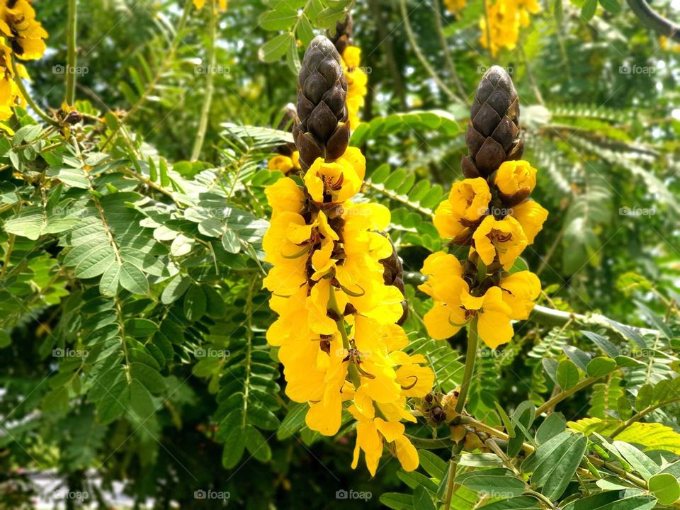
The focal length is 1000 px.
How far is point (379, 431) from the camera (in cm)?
49.4
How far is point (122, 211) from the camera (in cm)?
62.5
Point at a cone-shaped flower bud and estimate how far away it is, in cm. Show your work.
Location: (321, 105)
Endpoints: (320, 156), (321, 35)
Size in the image = √((321 - 320)² + (156 - 35)²) = 121 px
True size ≈ 5.8 cm
Distance = focal length · true size / size in the image = 1000 · 5.8 / 121 = 47.9 cm
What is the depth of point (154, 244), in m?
0.613
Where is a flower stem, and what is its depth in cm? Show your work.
Location: (468, 365)
Endpoints: (459, 414), (476, 318)
Size in the image = √((476 - 459)² + (414 - 318)²) = 97 px
True size ≈ 4.9 cm
Distance = focal length · true size / size in the image = 1000 · 4.9 / 97 = 50.5 cm
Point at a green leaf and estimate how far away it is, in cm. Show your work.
Location: (492, 482)
Endpoints: (455, 477), (525, 487)
Size in the image = √((525 - 455)² + (487 - 477)²) = 71 px
True size ≈ 3.4 cm
Distance = focal length · true size / size in the image = 1000 · 3.4 / 71 = 47.9 cm
